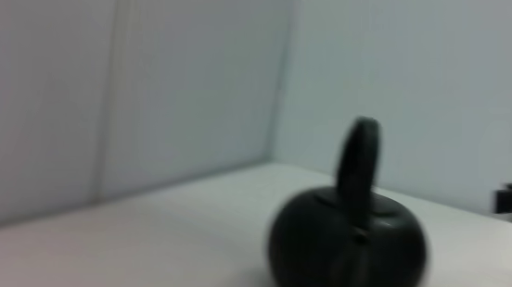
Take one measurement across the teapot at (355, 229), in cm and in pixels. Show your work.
Real span ≈ 10.7 cm
Opposite edges: (308, 190), (419, 283)
Span in pixels = √((419 - 308)² + (283 - 190)²) = 145 px
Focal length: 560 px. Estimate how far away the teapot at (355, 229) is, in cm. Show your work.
Distance = focal length × real span / span in pixels = 560 × 10.7 / 145 = 41.3 cm
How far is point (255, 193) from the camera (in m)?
0.731
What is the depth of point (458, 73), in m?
0.823
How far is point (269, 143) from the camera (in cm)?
98.1
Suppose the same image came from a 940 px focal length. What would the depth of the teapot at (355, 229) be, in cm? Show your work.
Distance = focal length × real span / span in pixels = 940 × 10.7 / 145 = 69.4 cm
